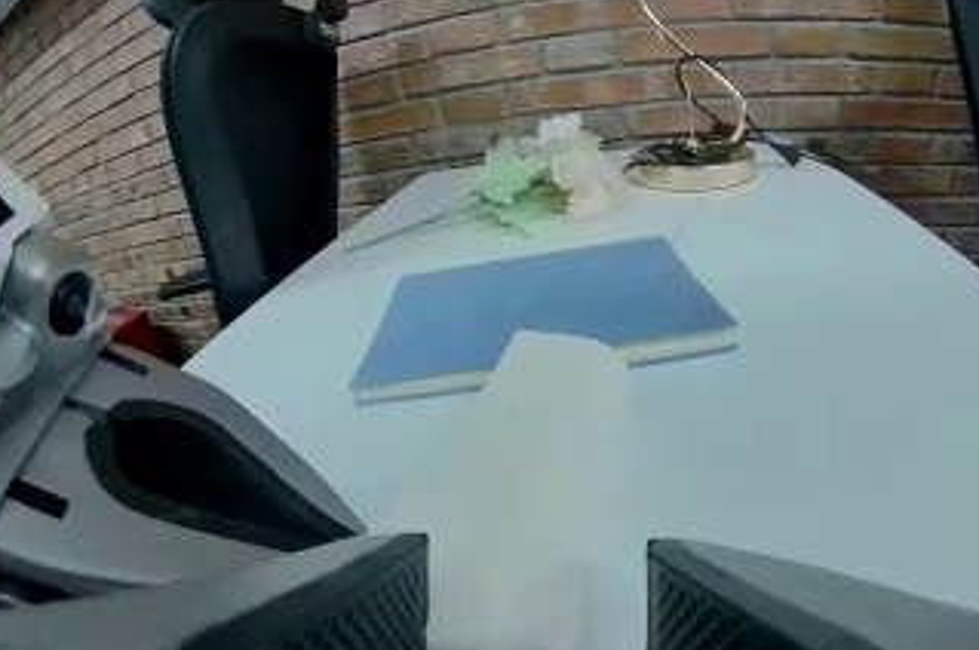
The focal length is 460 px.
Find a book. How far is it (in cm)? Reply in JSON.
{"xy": [627, 298], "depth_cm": 27.8}
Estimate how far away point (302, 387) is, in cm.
26.2
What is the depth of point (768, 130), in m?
0.68
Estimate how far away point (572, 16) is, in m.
0.64
